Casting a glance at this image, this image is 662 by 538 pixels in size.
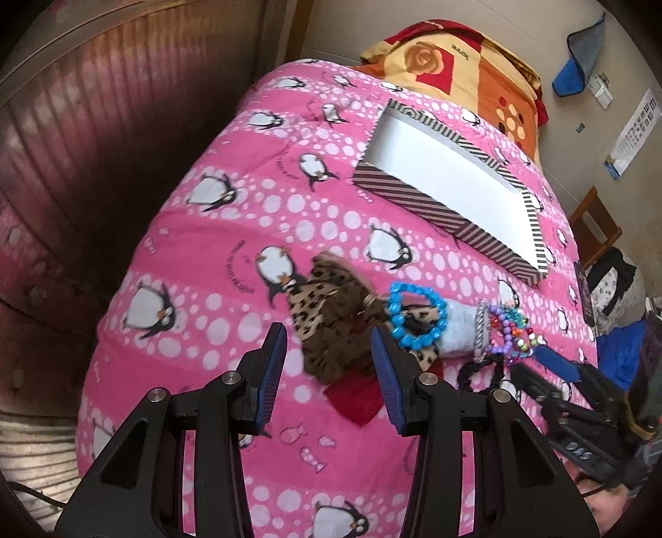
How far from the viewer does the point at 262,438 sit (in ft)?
0.507

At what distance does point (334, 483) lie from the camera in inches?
5.82

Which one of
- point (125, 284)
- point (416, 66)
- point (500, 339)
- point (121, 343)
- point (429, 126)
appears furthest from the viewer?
point (416, 66)

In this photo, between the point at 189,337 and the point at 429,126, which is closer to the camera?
the point at 189,337

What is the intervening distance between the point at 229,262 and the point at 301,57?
80.0 cm

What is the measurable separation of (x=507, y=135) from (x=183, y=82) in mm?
717

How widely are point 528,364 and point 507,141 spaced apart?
508 mm

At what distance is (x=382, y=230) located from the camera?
267 millimetres

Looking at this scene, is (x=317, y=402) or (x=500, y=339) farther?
(x=500, y=339)

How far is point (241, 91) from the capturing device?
0.496 metres

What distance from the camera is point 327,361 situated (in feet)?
0.532

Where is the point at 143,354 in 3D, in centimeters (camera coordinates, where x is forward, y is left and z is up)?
(15.2, 14.2, -6.4)

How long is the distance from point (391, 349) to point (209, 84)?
53.8 centimetres

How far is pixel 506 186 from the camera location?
40.2 centimetres

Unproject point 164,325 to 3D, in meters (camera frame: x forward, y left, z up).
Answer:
(0.168, 0.128, -0.042)

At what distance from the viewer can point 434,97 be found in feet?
1.432

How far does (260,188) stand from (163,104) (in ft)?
0.804

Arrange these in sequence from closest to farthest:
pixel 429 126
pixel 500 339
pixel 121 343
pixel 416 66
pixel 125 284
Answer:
pixel 121 343, pixel 125 284, pixel 500 339, pixel 429 126, pixel 416 66

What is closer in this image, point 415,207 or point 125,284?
point 125,284

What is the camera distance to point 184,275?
0.192 metres

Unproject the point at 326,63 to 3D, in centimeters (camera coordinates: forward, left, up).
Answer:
(40.9, 0.2, 43.9)

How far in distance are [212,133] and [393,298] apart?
20.93 inches

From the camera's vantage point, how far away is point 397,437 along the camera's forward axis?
176mm
